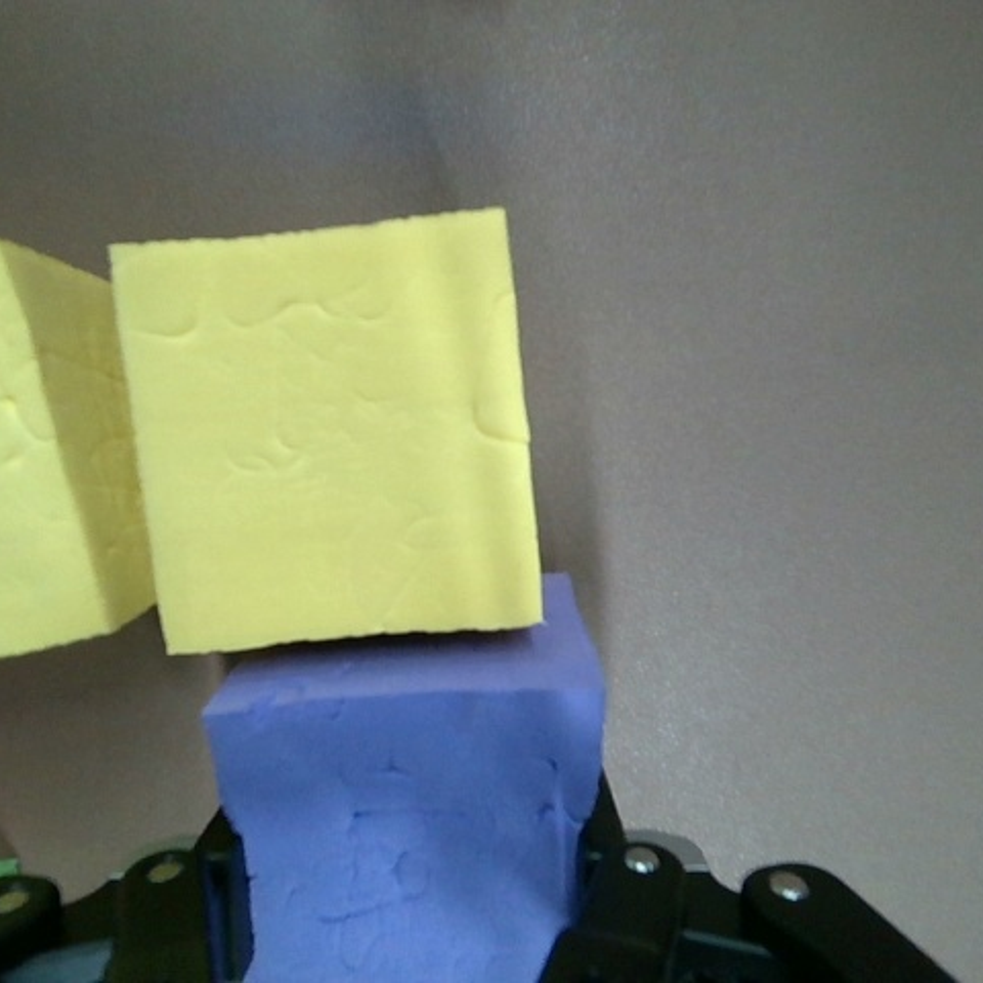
| grip width for the yellow matte foam cube seen at [324, 379] | 0.06 m. |
| spatial distance the purple block seen at [406, 779] to the yellow matte foam cube seen at [324, 379] | 0.06 m. |
| depth to the yellow matte foam cube seen at [324, 379] | 0.12 m. |
